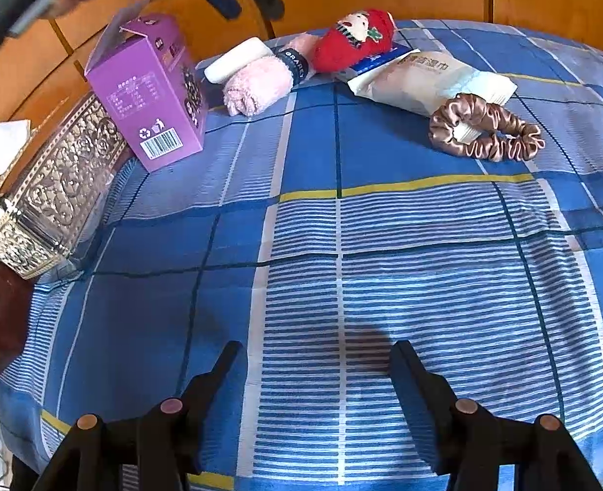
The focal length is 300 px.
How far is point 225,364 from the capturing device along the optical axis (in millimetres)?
99

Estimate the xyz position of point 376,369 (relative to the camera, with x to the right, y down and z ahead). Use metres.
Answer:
(0.031, 0.051, 0.115)

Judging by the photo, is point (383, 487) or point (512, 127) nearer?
point (383, 487)

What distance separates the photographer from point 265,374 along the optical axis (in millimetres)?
126

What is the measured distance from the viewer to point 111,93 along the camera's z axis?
0.180 m

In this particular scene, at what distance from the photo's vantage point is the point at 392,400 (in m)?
0.106

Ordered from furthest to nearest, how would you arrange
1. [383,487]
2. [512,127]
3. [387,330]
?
[512,127] → [387,330] → [383,487]

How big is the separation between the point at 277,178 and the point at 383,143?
77mm

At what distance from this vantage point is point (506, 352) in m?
0.102

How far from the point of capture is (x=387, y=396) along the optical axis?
4.25 inches

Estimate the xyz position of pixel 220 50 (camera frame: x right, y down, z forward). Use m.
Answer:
(-0.148, -0.349, 0.446)

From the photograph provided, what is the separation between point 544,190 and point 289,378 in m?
0.182

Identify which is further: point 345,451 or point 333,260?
point 333,260

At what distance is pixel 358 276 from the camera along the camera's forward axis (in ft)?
0.467

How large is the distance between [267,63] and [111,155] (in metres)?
0.161

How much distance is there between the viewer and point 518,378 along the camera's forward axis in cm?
9.4

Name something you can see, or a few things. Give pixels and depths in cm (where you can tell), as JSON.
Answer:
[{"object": "purple carton", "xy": [151, 88], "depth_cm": 19.0}, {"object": "pink roll", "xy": [260, 83], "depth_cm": 23.5}, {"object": "wipes pack", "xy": [427, 79], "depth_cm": 18.4}, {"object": "ornate silver box", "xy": [53, 186]}, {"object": "brown satin scrunchie", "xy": [487, 128], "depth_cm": 15.8}]

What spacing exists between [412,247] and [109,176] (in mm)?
243
